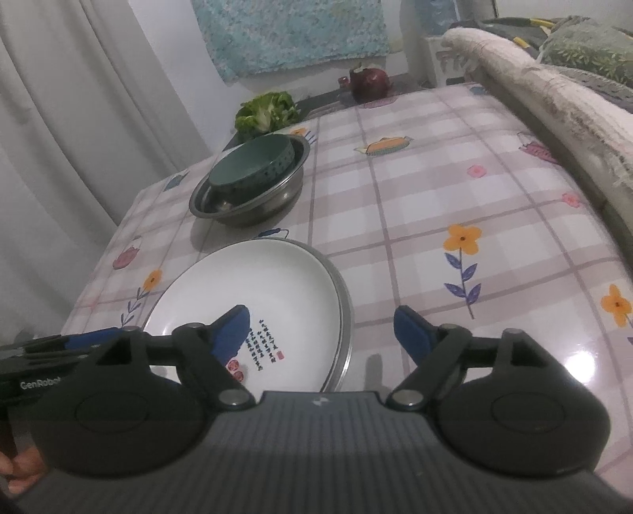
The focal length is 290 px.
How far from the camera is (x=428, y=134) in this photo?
35.6 cm

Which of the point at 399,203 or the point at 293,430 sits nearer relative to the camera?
the point at 293,430

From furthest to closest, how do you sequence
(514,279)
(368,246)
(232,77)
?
(232,77) → (368,246) → (514,279)

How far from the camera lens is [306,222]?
0.31 metres

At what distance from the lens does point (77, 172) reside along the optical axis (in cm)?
102.4

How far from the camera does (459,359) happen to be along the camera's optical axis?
0.07 meters

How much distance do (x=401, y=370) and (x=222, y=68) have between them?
2272mm

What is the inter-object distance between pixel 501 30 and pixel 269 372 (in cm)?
80.2

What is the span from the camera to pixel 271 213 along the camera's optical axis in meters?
0.33

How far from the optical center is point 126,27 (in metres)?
1.08

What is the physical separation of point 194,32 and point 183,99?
2.054 feet

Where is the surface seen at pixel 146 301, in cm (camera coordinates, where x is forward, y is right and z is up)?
(31.6, -21.6, -7.6)

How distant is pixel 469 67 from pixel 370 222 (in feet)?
1.66

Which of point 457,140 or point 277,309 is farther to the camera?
point 457,140

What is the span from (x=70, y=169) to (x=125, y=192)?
0.39 m

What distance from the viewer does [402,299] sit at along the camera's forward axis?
0.685 feet

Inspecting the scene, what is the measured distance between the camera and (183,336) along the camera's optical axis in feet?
0.26

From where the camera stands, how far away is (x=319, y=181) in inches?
14.12

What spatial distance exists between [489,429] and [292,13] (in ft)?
7.00

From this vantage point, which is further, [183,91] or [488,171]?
[183,91]

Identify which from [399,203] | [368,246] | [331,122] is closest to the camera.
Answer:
[368,246]

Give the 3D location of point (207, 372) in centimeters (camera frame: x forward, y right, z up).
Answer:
(6.4, -2.8, -3.3)

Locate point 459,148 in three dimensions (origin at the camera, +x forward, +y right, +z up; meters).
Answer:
(0.312, 0.164, 0.108)
